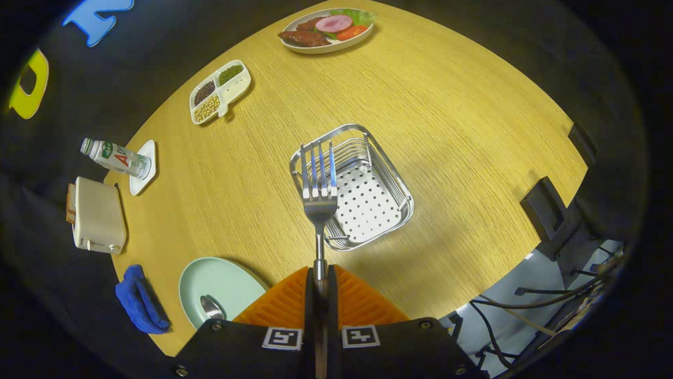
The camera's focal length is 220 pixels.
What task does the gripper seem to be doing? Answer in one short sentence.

It is holding a fork over a metal basket, perhaps to put it in or having just taken it out.

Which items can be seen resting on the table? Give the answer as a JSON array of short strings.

["metal basket", "oval plate of food", "divided dish", "bottle", "white coaster", "toaster", "blue cloth", "pale green plate", "spoon"]

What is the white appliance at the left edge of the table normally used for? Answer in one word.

Toasting

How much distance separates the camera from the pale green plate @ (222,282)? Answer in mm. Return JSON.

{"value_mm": 273}

